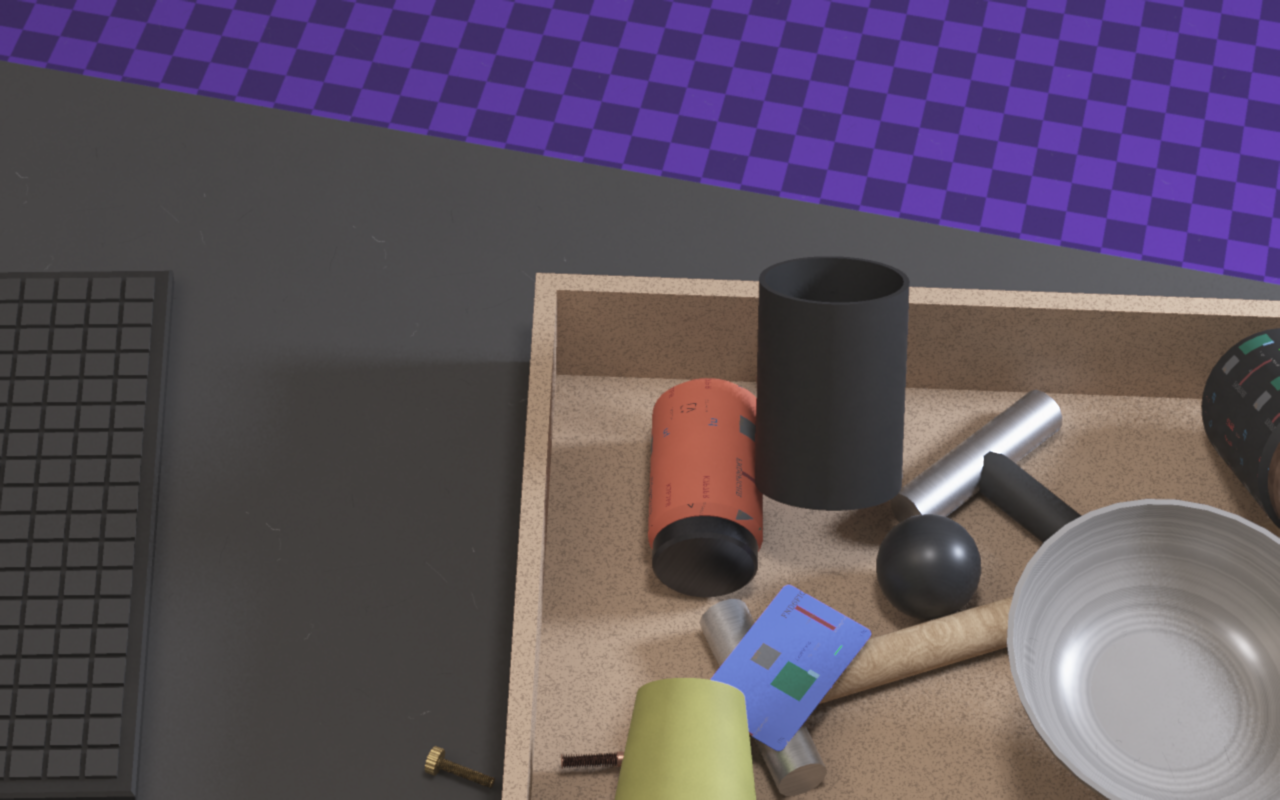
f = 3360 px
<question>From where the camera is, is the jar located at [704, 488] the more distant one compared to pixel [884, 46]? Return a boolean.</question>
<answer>False</answer>
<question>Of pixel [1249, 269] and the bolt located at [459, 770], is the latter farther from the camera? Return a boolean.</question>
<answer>False</answer>
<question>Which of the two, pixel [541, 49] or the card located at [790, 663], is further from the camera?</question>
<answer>The more distant is pixel [541, 49].</answer>
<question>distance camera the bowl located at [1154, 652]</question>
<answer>Approximately 5.6 ft.</answer>
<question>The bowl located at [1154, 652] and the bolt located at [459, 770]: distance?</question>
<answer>~1.2 ft</answer>
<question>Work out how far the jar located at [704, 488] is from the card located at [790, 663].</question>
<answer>They're about 0.3 ft apart.</answer>
